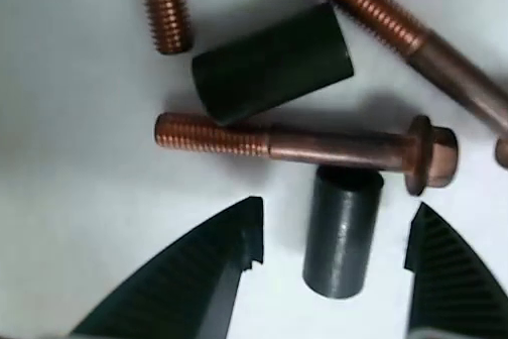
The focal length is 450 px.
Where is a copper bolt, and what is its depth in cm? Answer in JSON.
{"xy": [301, 147], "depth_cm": 11.3}
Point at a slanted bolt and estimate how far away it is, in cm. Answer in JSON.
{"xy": [432, 58], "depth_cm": 10.4}
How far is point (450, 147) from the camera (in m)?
0.109
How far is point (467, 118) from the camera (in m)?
0.121
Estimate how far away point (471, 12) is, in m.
0.111
